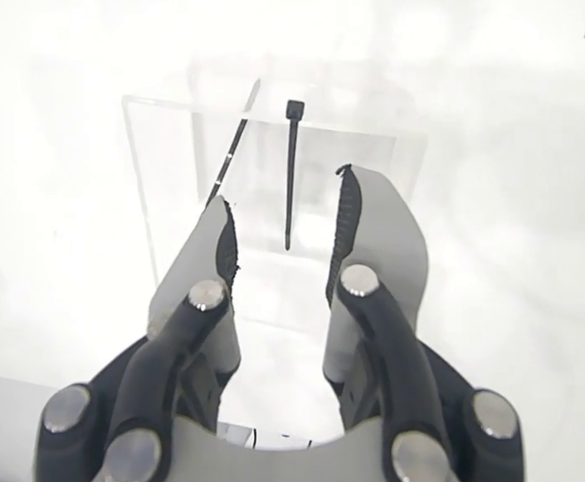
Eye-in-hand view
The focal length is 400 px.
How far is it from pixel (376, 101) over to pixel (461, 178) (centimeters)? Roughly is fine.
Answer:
Best guess: 5 cm.
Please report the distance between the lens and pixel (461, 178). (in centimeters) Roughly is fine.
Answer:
Its depth is about 15 cm.
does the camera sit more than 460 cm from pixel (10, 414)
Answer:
Nope.
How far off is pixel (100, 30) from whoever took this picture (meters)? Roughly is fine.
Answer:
Roughly 0.14 m from the viewpoint.
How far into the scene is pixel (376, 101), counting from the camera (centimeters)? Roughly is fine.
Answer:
14 cm.
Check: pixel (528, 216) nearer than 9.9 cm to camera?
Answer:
Nope.
